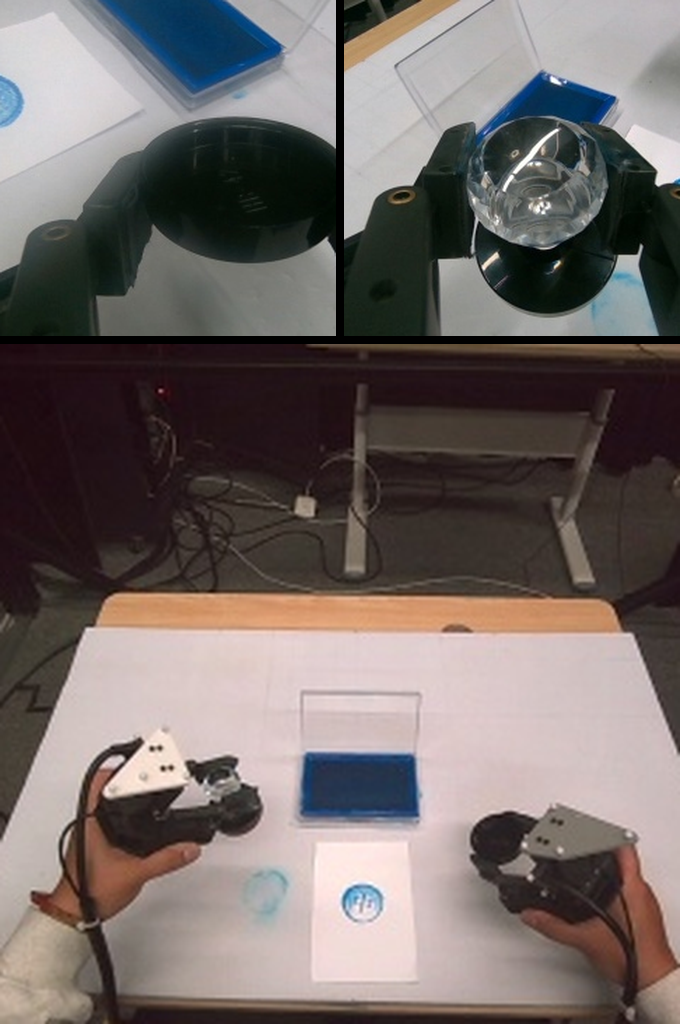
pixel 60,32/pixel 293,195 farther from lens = Pixel 60,32
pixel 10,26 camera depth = 21 centimeters
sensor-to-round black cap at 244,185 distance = 9 centimeters
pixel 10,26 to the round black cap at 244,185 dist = 20 centimeters
